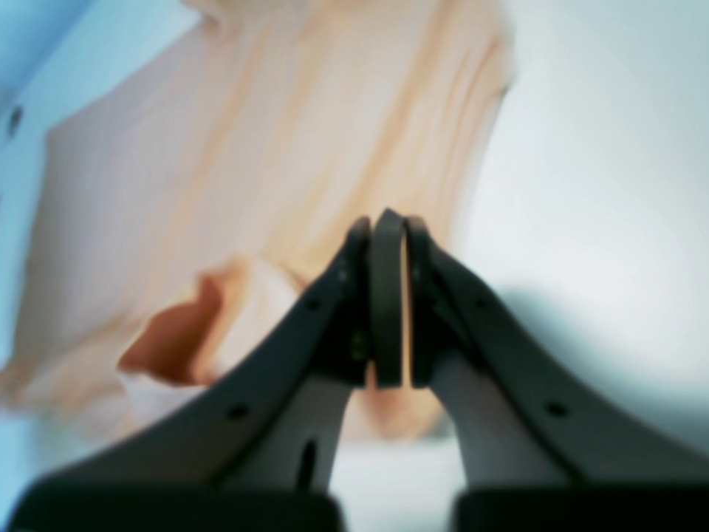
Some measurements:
Relative to the camera, the surface at 502,188 sits at a depth of 8 inches.
The camera's distance to the surface at 299,353 comes out to 3 inches.
In the comparison between the surface at 248,386 and the surface at 453,55, the closer to the camera is the surface at 248,386.
distance from the surface at 466,90 to the surface at 453,55 is roughly 1 inch
